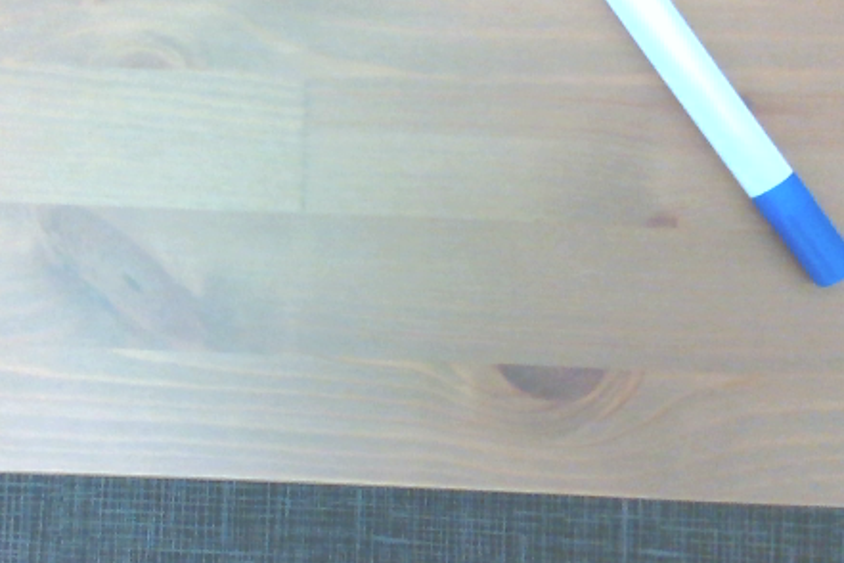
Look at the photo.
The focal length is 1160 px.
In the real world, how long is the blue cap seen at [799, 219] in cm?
about 3.4 cm
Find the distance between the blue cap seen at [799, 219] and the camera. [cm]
about 35.5 cm
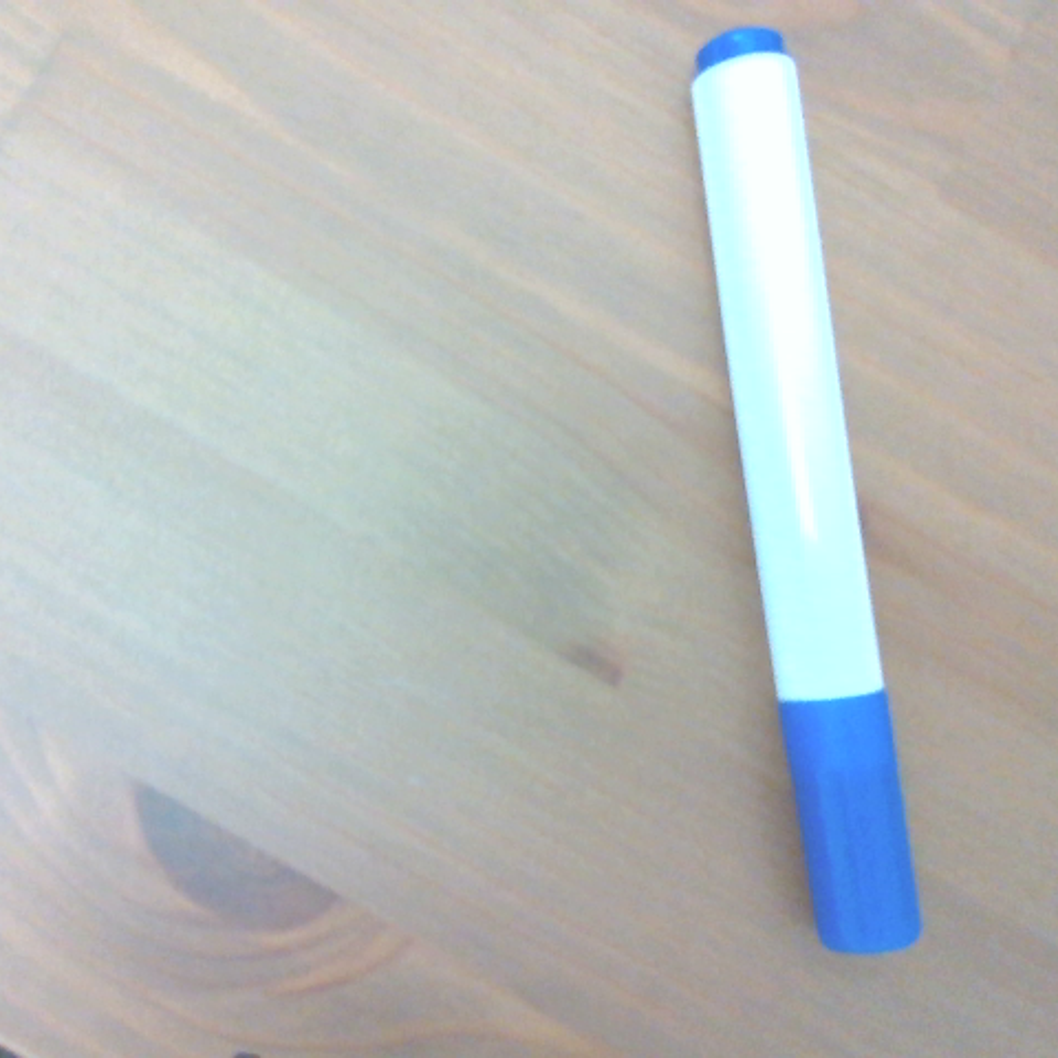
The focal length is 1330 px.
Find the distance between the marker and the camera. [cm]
about 19.2 cm
